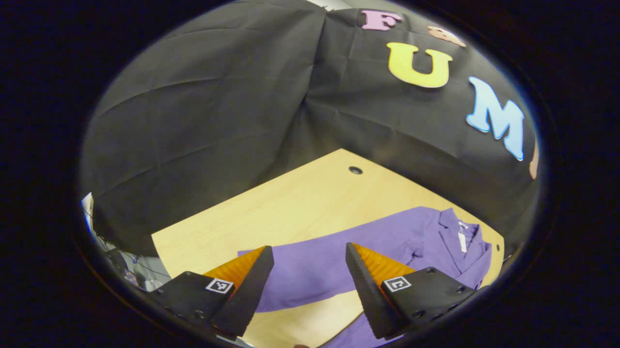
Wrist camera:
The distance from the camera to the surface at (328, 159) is 649mm.
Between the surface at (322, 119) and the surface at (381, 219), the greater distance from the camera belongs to the surface at (322, 119).
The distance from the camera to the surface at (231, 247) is 240mm.
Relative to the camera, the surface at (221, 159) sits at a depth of 760mm.
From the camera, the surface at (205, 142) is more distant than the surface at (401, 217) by 281mm.
